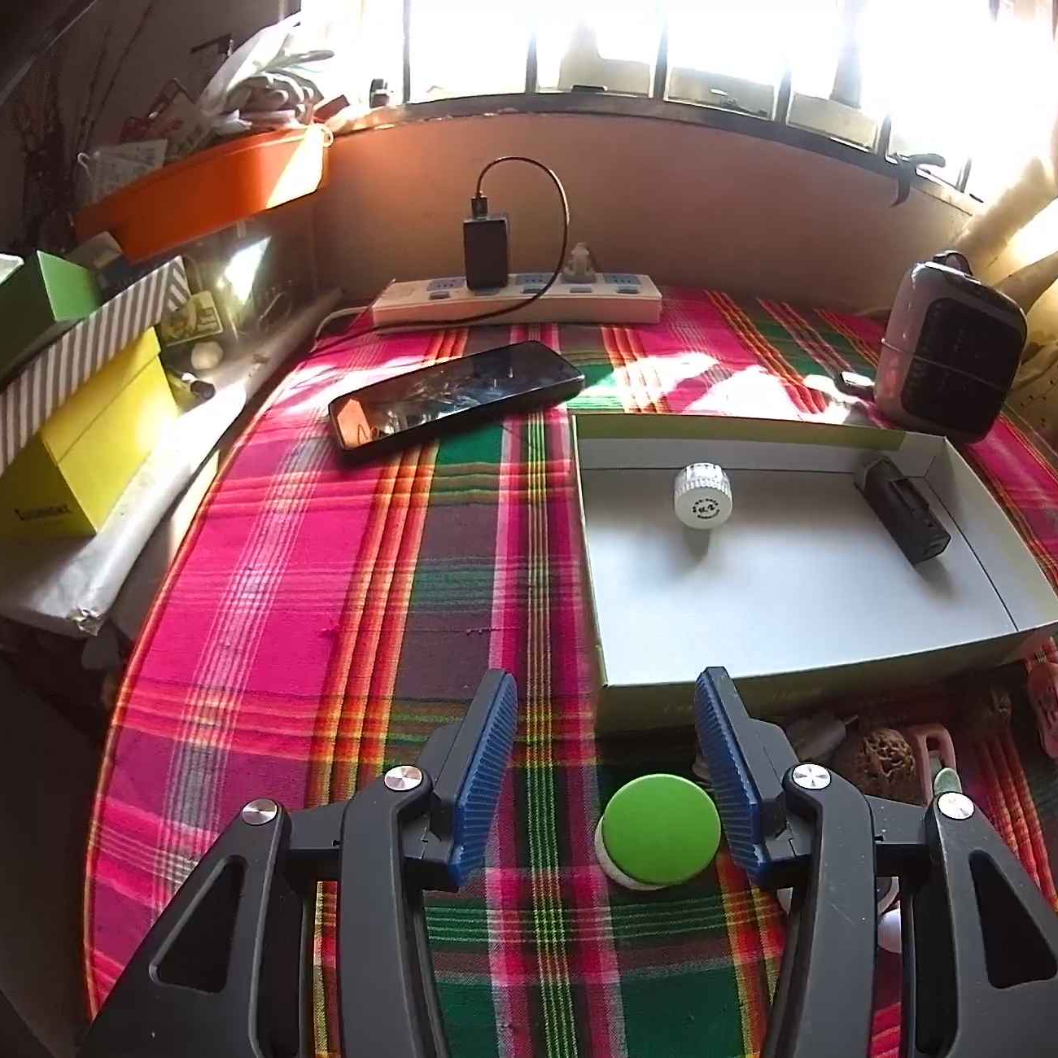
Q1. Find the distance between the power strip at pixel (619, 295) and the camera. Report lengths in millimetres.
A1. 392 mm

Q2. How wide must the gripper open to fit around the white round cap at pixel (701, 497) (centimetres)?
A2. 2.6 cm

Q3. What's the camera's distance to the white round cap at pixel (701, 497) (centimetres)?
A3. 22.4 cm

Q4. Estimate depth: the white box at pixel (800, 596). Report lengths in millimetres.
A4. 217 mm

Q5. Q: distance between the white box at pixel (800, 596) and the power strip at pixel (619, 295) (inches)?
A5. 12.1 in

